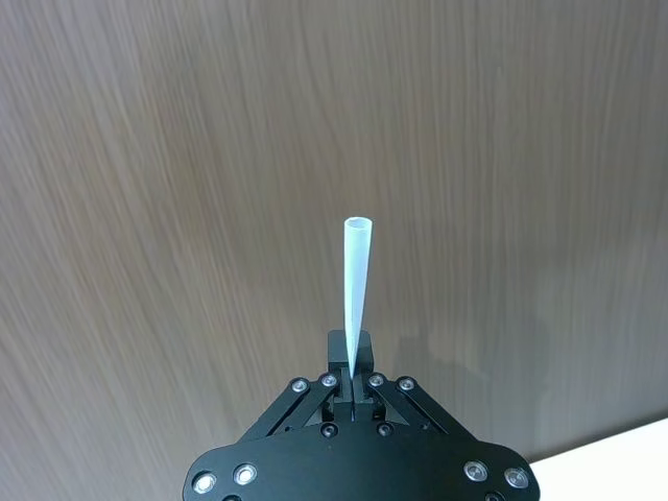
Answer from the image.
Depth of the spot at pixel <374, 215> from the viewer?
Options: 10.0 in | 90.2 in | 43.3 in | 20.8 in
10.0 in
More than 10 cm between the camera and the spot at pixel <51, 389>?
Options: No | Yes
Yes
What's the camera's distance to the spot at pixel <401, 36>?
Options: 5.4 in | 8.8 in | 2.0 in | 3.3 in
8.8 in
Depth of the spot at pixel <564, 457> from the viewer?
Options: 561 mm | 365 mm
365 mm
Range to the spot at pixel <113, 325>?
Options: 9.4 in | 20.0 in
9.4 in
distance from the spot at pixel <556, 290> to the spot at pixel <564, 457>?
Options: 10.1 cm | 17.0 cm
17.0 cm
